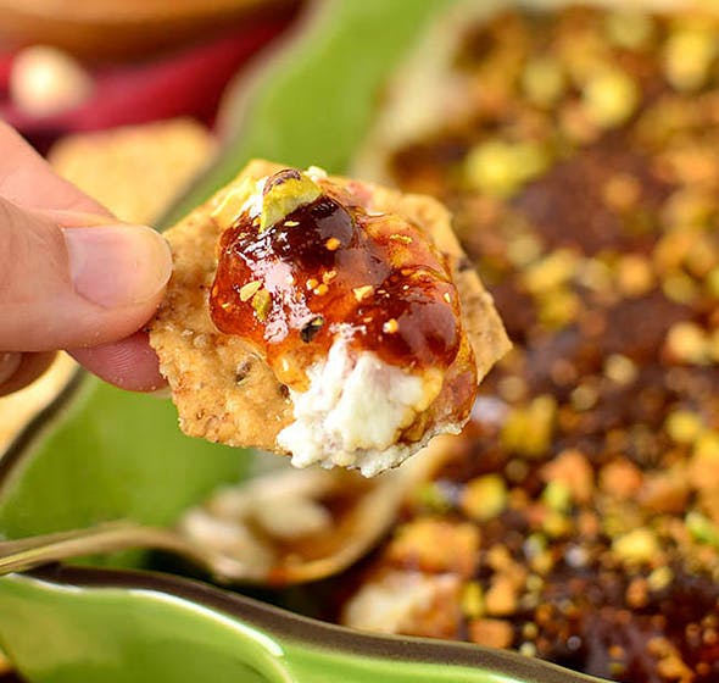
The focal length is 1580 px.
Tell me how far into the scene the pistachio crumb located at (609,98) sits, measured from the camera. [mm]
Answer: About 306 millimeters
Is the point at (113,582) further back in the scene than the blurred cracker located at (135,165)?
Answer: Nope
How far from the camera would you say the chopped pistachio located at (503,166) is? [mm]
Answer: About 296 millimeters
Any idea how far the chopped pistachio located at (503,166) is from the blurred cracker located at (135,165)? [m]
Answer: About 0.071 meters
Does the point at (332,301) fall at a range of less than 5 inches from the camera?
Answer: Nope
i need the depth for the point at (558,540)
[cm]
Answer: About 23.4 centimeters
